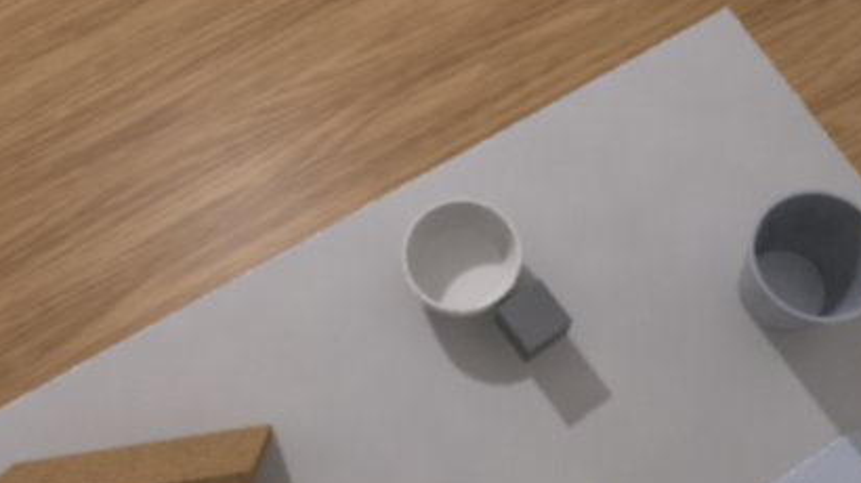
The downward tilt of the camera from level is 71°.
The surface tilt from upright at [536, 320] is 90°.
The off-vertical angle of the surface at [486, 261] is 90°.
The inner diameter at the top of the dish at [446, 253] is 7.9 cm.
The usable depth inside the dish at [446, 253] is 3.3 cm.
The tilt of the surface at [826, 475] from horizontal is 0°.
